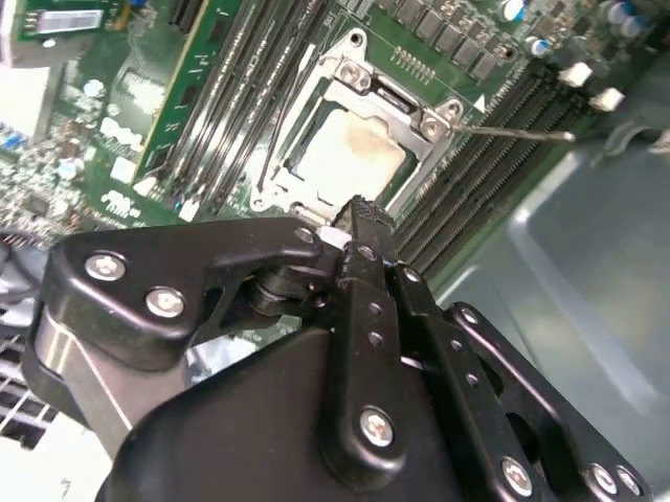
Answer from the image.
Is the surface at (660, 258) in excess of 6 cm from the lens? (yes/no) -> Yes.
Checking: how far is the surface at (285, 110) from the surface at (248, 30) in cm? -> About 3.7 cm.
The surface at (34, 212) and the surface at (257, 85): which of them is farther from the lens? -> The surface at (34, 212).
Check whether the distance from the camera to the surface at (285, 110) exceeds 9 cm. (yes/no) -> Yes.
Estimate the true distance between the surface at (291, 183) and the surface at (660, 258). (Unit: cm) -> About 15.7 cm.
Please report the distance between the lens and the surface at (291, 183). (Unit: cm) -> About 21.1 cm.
